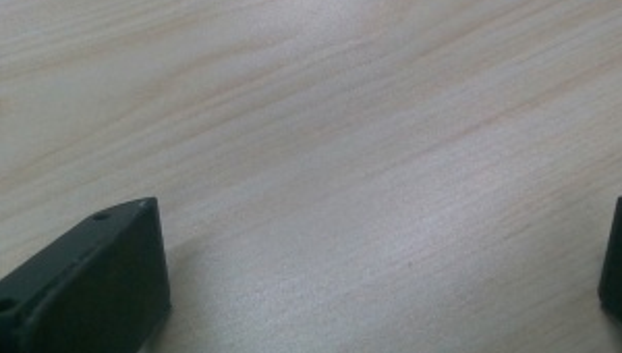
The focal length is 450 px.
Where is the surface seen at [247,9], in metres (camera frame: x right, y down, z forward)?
(-0.020, -0.053, 0.144)

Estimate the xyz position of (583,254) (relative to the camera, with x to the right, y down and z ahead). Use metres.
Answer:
(0.065, 0.019, 0.103)

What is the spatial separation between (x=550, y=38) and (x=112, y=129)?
0.131 m

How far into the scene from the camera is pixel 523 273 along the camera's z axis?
102 mm

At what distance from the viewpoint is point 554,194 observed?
11.0cm

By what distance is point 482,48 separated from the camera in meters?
0.133

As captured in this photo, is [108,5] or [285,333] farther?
[108,5]

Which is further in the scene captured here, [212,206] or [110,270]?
[212,206]

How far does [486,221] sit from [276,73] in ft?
0.232

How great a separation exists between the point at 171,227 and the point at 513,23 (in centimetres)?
11.7

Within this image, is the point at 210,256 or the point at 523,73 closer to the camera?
the point at 210,256

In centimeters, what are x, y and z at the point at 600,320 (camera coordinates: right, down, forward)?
(6.5, 3.2, 9.5)

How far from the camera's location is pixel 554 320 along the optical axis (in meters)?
0.096

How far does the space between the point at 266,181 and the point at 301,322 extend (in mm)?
36

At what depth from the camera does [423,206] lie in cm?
11.1

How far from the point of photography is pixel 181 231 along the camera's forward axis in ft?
0.364

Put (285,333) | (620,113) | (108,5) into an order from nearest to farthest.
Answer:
(285,333) < (620,113) < (108,5)

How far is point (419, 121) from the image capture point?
122mm

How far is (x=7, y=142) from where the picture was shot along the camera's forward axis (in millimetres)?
126

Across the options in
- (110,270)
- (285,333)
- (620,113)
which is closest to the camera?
(110,270)

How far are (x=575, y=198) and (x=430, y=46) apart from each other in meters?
0.059

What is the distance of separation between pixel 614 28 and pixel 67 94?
0.542ft

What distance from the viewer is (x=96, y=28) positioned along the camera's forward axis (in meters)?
0.143
